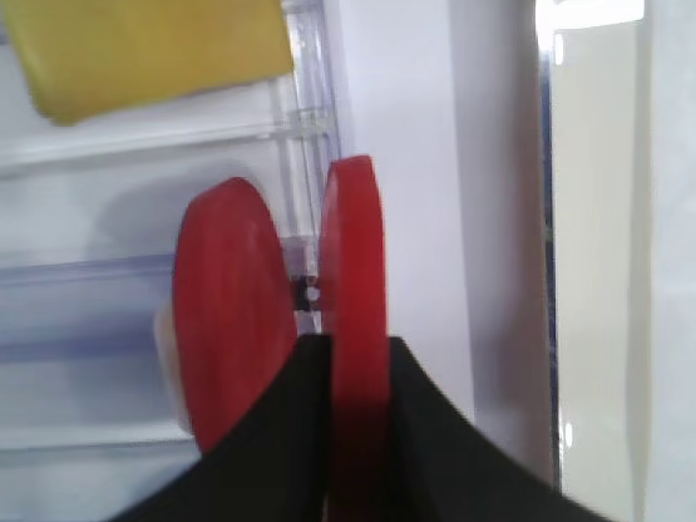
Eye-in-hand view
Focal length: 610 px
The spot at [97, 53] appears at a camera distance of twelve centimetres.
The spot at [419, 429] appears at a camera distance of eight centimetres.
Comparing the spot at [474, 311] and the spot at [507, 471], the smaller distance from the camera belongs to the spot at [507, 471].
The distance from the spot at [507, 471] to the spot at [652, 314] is fifteen centimetres.
